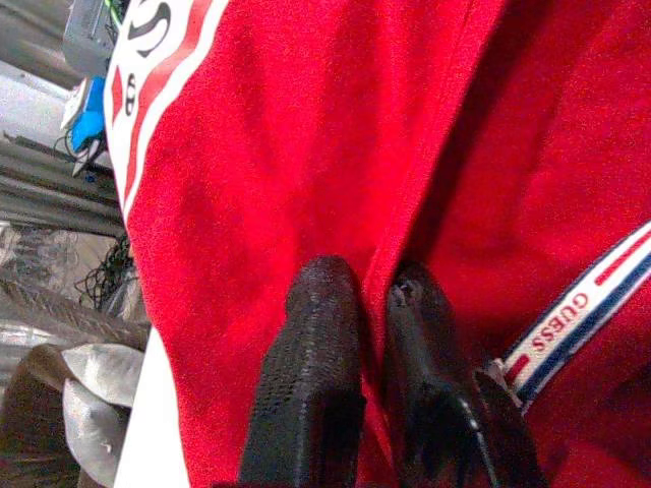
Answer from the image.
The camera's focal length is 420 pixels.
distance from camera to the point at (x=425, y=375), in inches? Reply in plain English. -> The point at (x=425, y=375) has a depth from the camera of 2.4 in.
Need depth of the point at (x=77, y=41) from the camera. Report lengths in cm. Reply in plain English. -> The estimated depth of the point at (x=77, y=41) from the camera is 108.5 cm.
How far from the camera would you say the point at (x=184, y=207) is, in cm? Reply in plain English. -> The camera is separated from the point at (x=184, y=207) by 11.6 cm.
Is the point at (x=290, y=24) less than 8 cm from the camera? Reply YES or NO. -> NO
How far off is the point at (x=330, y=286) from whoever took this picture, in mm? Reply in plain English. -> The estimated depth of the point at (x=330, y=286) from the camera is 77 mm.
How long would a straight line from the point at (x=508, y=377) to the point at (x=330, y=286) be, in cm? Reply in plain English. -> In the real scene, the point at (x=508, y=377) and the point at (x=330, y=286) are separated by 4.5 cm, point to point.
